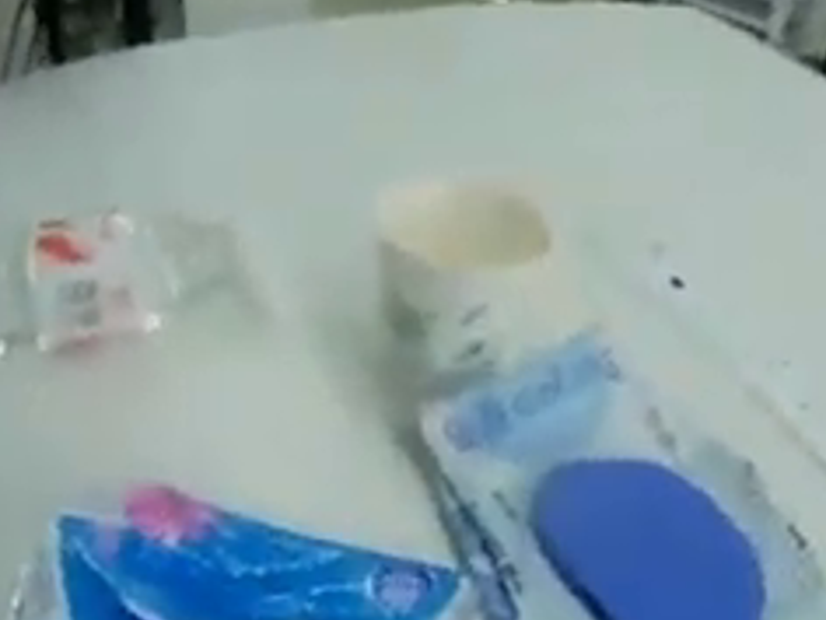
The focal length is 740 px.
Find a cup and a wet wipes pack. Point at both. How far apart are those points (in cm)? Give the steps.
Cup: at (477, 295), depth ≈ 28.2 cm
Wet wipes pack: at (649, 586), depth ≈ 26.0 cm
Gap across the image ≈ 12.6 cm
Depth gap = 28.2 − 26.0 = 2.2 cm
Total distance = √(gap across the image² + depth gap²) = √(12.6² + 2.2²) = 12.8 cm
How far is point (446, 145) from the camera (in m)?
0.511
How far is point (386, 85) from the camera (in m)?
0.583
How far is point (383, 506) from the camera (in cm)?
29.2
